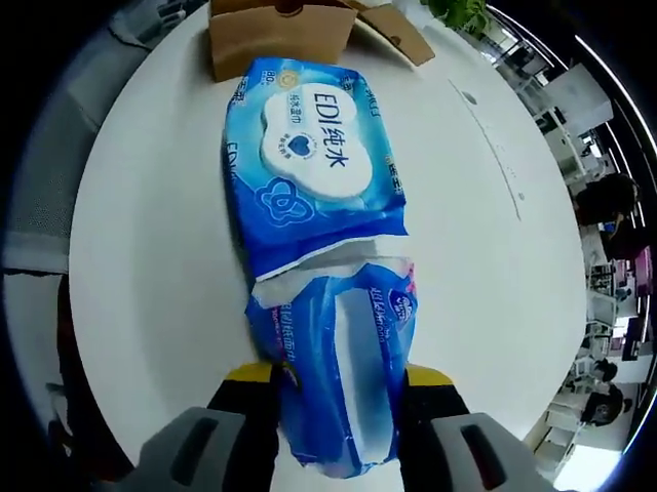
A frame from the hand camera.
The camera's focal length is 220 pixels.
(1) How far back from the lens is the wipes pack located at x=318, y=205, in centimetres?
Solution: about 12.2 centimetres
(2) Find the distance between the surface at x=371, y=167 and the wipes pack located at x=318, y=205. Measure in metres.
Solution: about 0.047 metres
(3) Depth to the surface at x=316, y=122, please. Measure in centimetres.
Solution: about 12.7 centimetres
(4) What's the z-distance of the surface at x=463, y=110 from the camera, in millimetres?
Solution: about 245 millimetres
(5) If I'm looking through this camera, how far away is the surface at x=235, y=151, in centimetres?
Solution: about 11.2 centimetres
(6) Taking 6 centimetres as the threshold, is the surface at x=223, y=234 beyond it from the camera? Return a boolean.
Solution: true
